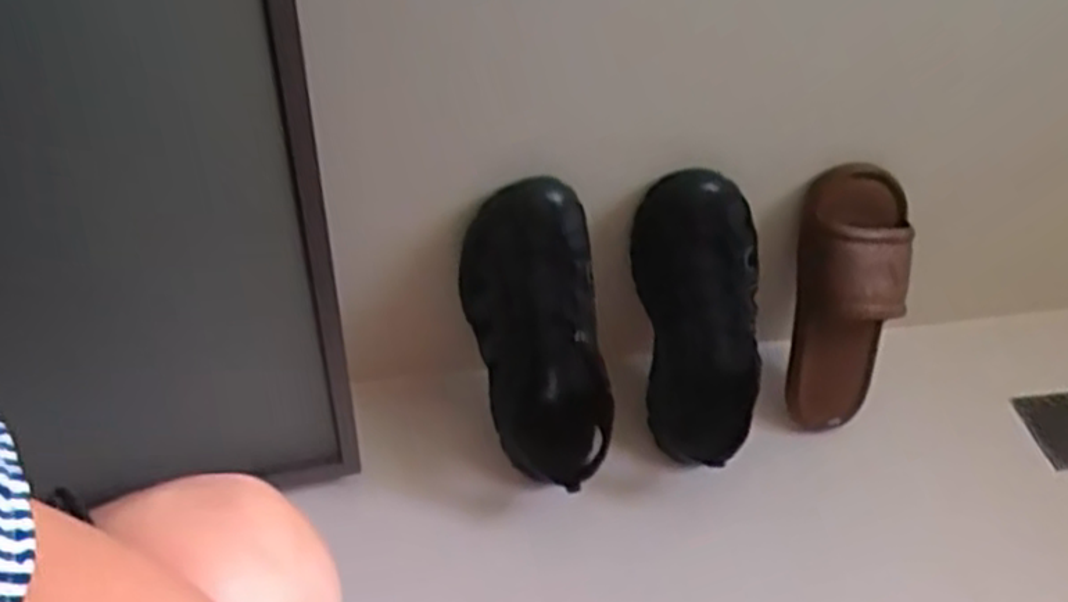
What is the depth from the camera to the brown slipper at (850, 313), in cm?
92.1
